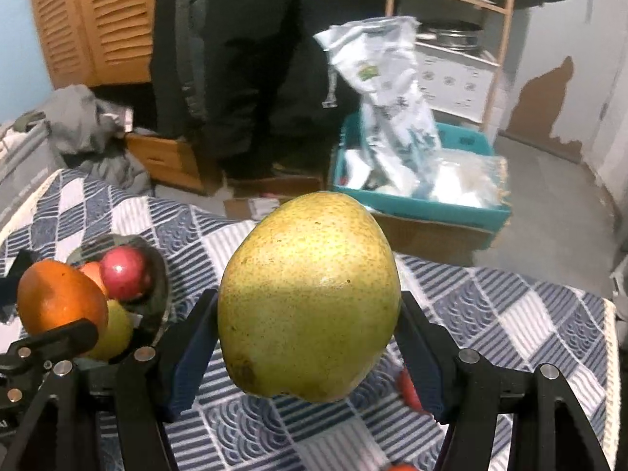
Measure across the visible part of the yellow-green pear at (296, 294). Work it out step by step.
True size: about 5.8 cm
Edge pixels: (219, 287), (400, 304)
Size in the image = sqrt((400 - 219)^2 + (304 - 287)^2) = 182 px
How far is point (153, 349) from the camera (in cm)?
7.1
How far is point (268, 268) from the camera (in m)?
0.087
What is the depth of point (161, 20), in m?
0.508
